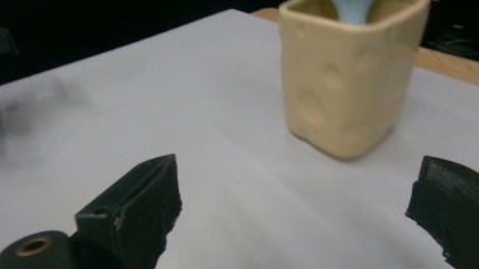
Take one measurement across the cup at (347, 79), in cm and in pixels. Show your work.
Real span ≈ 9.6 cm
Edges: (282, 79), (408, 79)
Span in pixels = 408 - 282 = 126 px
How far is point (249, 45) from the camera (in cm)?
43.0
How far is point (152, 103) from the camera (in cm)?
33.3
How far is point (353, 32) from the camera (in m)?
0.160
